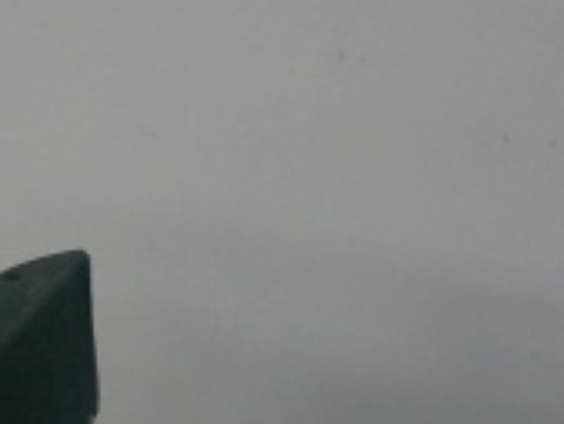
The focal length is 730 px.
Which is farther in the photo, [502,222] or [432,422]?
[502,222]

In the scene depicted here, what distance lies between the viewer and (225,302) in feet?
0.550

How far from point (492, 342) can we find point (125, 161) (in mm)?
103

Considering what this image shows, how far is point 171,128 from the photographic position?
199 millimetres

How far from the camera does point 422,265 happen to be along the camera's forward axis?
0.170 meters

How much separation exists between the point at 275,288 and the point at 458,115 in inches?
2.80

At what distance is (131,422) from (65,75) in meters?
0.108

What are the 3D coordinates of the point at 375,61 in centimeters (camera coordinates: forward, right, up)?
(20.9, 2.7, 4.3)

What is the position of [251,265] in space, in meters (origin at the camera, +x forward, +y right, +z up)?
(0.173, -0.007, -0.013)

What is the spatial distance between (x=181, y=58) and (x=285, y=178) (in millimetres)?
54

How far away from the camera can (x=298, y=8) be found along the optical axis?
0.223m

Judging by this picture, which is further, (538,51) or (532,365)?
(538,51)

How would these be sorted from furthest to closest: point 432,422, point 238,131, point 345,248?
point 238,131, point 345,248, point 432,422

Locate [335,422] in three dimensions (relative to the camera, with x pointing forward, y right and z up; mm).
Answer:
(150, 11, -44)

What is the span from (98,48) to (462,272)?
12.5 cm

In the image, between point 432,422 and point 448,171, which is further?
point 448,171

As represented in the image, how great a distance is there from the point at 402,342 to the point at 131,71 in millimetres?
112

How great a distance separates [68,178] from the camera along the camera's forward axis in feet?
0.628

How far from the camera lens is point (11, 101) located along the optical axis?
208 mm

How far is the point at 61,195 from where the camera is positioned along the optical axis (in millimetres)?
188

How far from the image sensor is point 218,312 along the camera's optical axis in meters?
0.166

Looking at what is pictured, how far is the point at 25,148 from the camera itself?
0.651 ft

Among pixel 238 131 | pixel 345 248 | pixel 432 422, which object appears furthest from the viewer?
pixel 238 131
